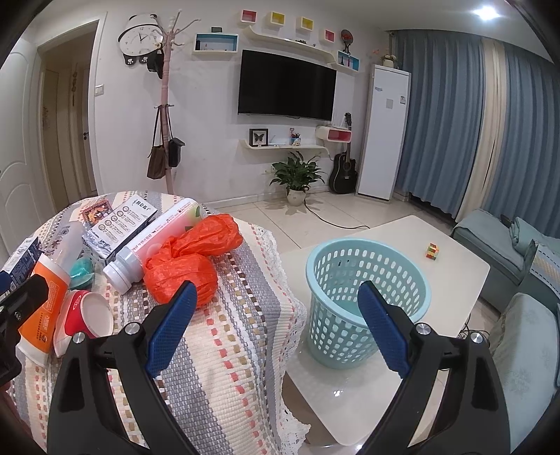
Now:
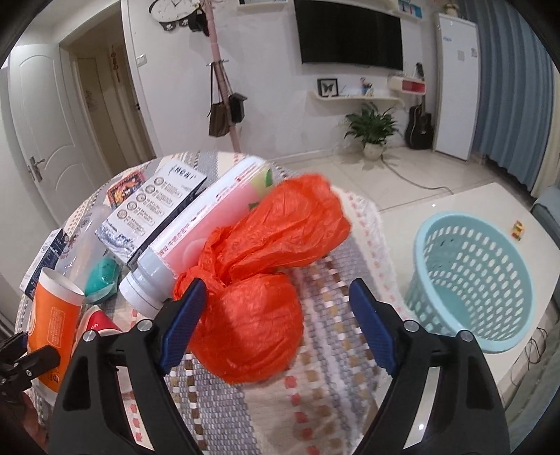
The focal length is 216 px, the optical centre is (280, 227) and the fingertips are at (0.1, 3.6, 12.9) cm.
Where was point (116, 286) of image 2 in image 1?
[93, 276]
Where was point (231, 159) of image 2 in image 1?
[172, 199]
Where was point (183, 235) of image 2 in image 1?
[147, 240]
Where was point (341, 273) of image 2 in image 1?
[239, 267]
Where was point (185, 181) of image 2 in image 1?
[143, 211]
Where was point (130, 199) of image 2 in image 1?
[106, 218]
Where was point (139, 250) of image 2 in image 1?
[114, 251]
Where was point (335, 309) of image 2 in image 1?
[235, 284]
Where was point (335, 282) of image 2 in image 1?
[235, 271]
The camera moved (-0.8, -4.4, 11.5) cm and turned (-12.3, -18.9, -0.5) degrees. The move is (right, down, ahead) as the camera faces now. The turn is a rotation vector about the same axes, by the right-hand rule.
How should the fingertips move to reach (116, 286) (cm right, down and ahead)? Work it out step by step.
Same point in image 1: (93, 276)
Lens distortion: too large to triangulate
Estimated depth ≈ 15.8 cm
Right of the camera ≈ -15.8 cm
Down from the camera ≈ 5.7 cm
Offset = (right, down, depth) - fingertips = (-15.8, 5.7, 15.8) - (0.1, 3.6, 12.9) = (-15.9, 2.1, 2.9) cm
Between the fingers? no
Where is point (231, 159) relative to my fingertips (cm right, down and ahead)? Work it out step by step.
Same point in image 1: (172, 199)
Lens distortion: too large to triangulate
Estimated depth ≈ 31.7 cm
Right of the camera ≈ -7.5 cm
Down from the camera ≈ -10.6 cm
Offset = (right, down, depth) - fingertips = (-7.5, -10.6, 31.7) - (0.1, 3.6, 12.9) = (-7.6, -14.2, 18.8) cm
Between the fingers? no
